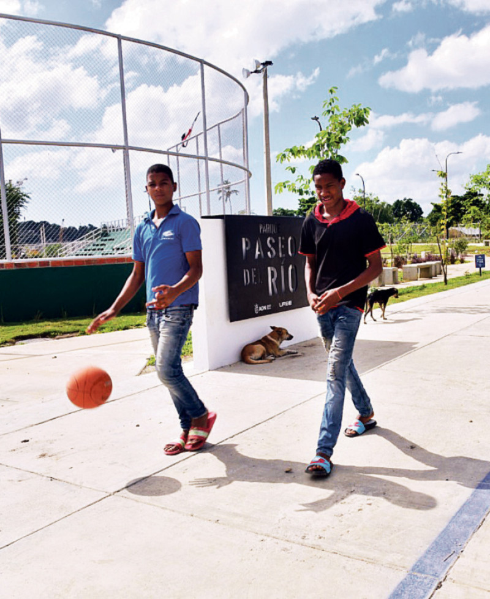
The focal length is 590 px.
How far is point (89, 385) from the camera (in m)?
3.94
